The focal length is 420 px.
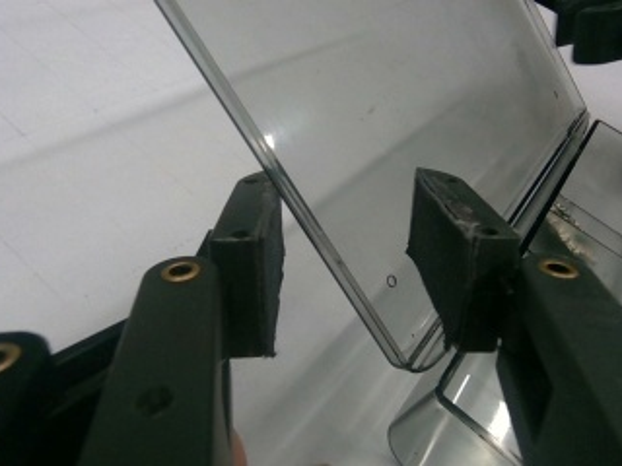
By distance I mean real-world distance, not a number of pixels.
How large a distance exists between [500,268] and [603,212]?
20.1 centimetres

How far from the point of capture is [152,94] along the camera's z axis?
0.665ft

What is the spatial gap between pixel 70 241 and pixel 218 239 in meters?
0.096

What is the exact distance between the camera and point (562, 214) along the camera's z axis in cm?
22.1

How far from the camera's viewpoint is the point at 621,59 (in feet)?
0.679

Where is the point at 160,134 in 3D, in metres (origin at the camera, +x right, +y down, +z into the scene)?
(-0.066, -0.043, 0.187)

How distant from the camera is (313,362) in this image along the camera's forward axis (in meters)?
0.139

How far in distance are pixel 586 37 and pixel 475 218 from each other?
0.188 meters

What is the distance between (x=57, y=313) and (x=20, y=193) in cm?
5.2

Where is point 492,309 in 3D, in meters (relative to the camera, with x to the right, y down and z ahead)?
(0.032, 0.013, 0.073)

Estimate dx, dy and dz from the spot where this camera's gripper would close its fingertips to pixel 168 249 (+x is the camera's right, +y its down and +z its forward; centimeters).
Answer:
(-5.9, 1.0, 4.5)

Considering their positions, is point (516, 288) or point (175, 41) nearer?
point (516, 288)

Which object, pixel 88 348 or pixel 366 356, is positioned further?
pixel 366 356

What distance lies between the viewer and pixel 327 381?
136mm

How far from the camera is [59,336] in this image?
12.5cm

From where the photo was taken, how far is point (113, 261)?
145 mm

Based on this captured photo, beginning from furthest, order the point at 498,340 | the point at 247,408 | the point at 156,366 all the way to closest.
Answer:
the point at 247,408 > the point at 498,340 > the point at 156,366

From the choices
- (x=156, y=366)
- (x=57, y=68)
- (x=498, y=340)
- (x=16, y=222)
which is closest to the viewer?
(x=156, y=366)

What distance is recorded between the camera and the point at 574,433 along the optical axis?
48 mm

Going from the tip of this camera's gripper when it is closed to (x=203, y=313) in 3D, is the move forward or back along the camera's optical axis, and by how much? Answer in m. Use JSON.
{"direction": "back", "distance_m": 0.047}

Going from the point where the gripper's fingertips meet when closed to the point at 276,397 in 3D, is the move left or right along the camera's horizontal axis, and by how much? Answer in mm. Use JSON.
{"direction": "left", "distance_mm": 19}

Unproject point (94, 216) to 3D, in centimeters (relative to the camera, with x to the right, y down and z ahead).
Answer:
(-7.8, -0.6, 15.4)

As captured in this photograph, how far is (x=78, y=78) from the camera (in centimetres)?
19.8

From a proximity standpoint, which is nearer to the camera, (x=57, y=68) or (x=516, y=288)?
(x=516, y=288)

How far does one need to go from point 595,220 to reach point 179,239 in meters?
0.217

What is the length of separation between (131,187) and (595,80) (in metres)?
0.390

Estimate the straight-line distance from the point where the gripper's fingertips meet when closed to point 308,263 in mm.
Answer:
59
